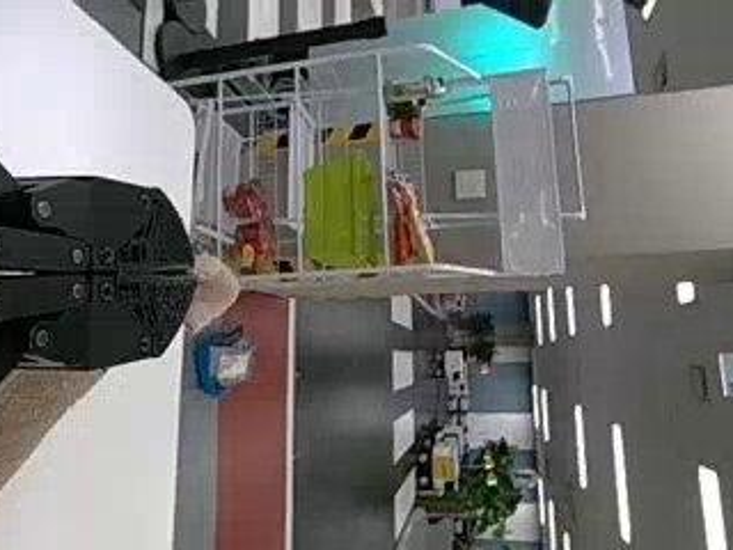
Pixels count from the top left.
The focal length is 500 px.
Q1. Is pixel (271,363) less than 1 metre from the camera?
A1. No

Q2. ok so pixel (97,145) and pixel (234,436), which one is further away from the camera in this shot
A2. pixel (234,436)

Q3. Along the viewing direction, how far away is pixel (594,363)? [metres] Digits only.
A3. 7.01

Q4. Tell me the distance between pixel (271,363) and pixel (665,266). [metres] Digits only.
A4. 2.14

